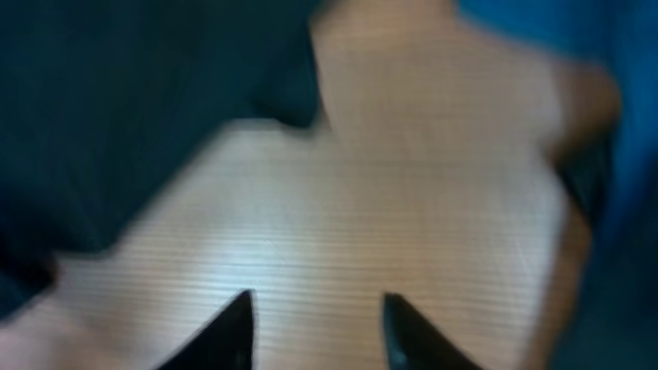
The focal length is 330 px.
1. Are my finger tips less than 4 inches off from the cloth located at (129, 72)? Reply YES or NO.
NO
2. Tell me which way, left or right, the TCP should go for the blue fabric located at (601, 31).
right
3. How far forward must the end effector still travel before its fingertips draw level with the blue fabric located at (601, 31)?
4 inches
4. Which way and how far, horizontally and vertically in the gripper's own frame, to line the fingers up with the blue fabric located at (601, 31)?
5 inches right / 3 inches up
